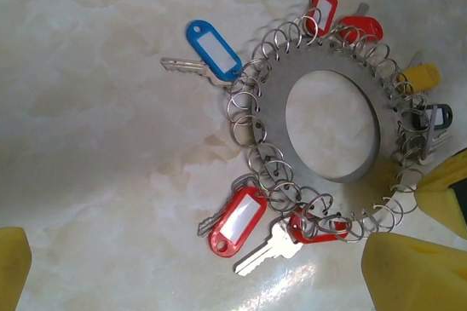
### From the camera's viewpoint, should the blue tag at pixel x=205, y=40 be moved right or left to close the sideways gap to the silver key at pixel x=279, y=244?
right

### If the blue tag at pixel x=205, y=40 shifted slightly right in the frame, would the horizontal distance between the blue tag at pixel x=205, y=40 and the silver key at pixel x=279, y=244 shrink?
yes

